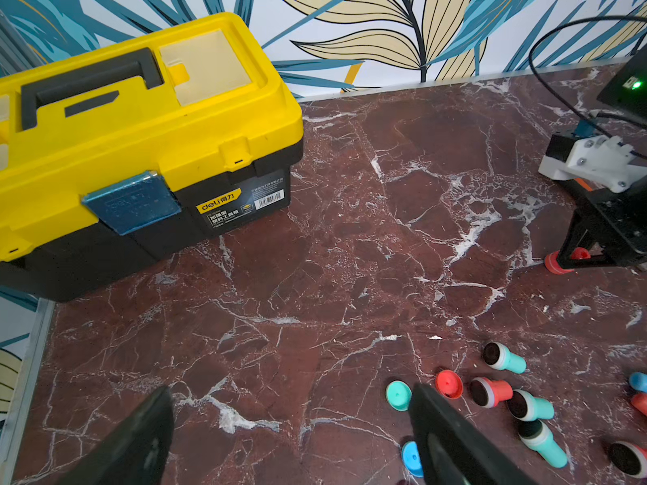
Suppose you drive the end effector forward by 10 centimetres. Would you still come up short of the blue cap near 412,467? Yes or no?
No.
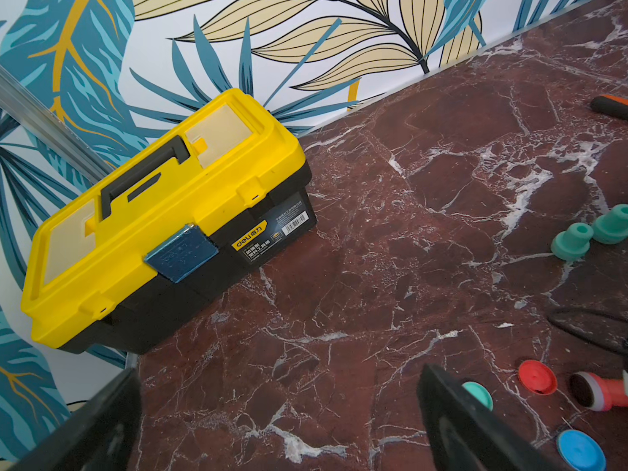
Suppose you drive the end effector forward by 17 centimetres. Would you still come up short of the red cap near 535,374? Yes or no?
No.
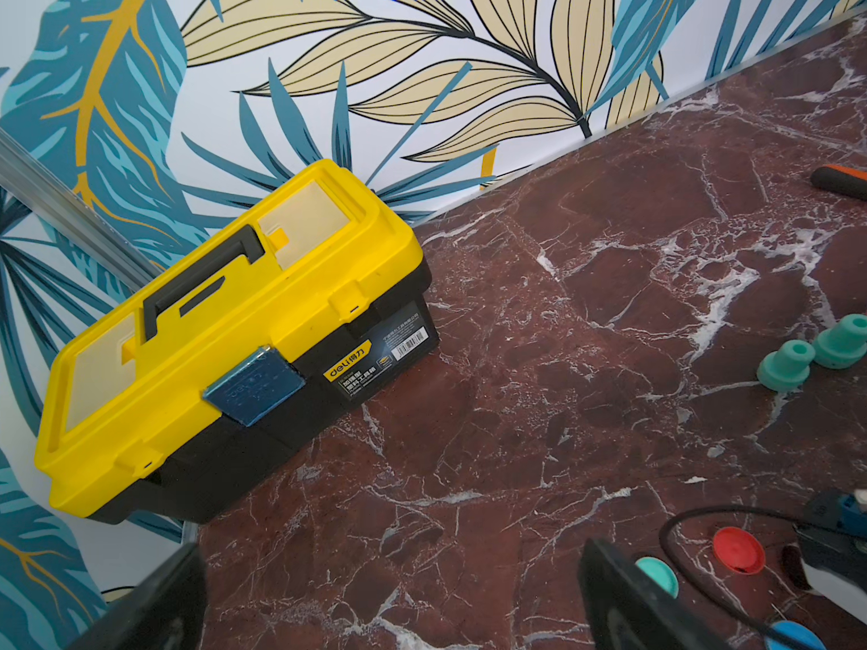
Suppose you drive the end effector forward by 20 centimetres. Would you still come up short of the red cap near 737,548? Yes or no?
No.
